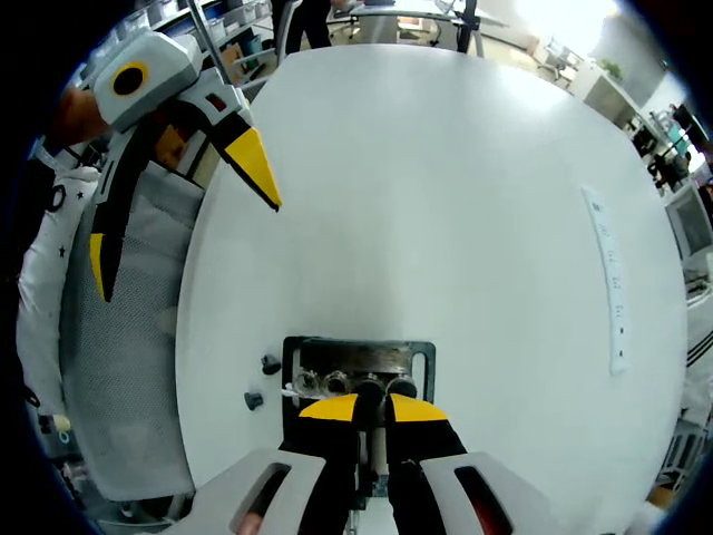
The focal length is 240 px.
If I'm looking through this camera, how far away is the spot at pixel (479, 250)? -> About 22.5 cm.
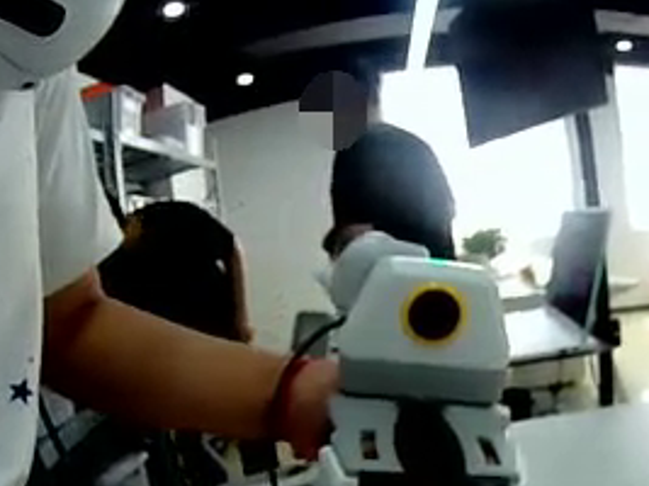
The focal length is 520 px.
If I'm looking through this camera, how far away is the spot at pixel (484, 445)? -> About 19.2 cm.
